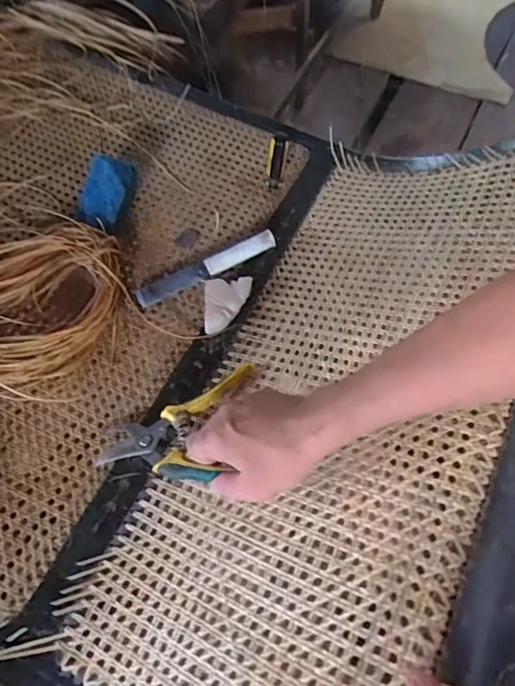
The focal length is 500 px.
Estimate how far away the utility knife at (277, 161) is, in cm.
65.7
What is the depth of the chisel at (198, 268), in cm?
62.3
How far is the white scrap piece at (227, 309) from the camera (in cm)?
60.7
